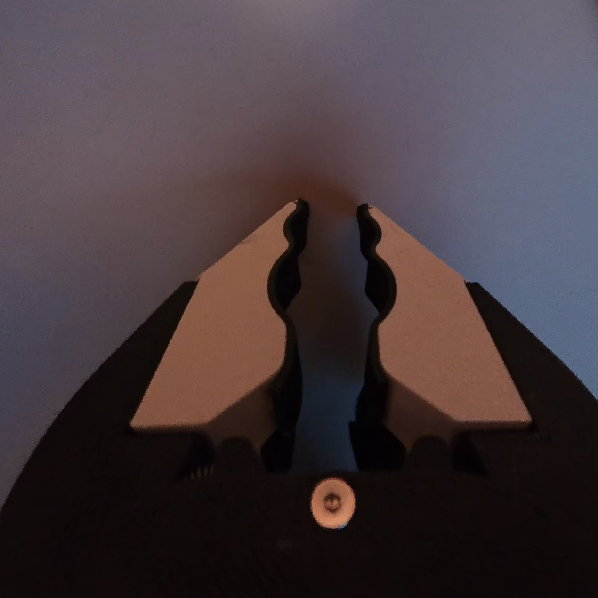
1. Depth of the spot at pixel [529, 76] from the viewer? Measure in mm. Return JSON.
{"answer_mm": 164}
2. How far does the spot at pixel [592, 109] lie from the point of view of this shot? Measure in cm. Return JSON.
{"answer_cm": 16.3}
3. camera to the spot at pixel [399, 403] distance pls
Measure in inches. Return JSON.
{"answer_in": 2.8}
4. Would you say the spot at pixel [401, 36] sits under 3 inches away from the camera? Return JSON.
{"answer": false}
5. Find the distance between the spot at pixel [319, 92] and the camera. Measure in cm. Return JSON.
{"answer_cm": 15.9}
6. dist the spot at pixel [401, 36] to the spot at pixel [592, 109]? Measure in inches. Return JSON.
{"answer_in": 4.0}
